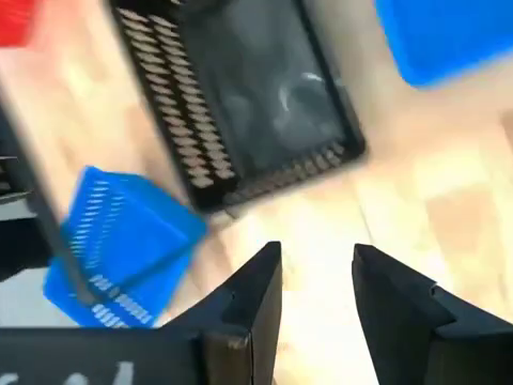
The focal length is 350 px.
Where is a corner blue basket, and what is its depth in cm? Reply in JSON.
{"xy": [135, 233], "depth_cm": 34.9}
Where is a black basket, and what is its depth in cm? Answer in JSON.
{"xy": [246, 151], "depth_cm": 28.1}
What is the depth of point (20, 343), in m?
0.034
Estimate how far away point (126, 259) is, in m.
0.358
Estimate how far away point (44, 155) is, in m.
0.369
